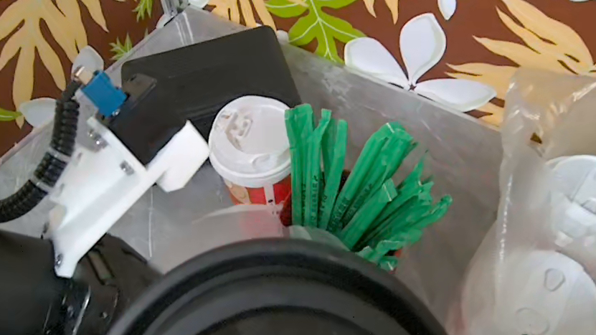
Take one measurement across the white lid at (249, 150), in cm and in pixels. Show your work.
Real size ≈ 8.6 cm
Edges: (249, 95), (249, 186)
Size in the image = 186 - 95 = 91 px
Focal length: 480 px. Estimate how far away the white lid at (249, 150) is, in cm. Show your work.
Depth = focal length × real size / size in the image = 480 × 8.6 / 91 = 45.4 cm
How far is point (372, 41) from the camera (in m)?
0.704
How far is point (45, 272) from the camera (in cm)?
21.9
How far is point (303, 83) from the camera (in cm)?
72.4
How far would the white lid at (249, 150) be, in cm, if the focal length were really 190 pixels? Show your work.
Depth = focal length × real size / size in the image = 190 × 8.6 / 91 = 18.0 cm
